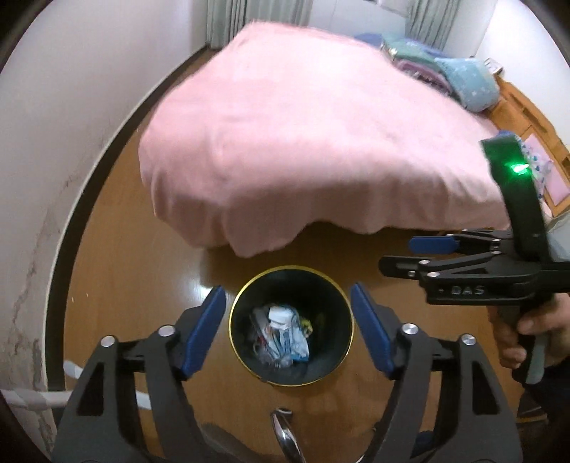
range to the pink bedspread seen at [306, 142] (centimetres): 35
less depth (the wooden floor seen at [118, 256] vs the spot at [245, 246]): spot at [245, 246]
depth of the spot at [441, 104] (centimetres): 81
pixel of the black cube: no black cube in view
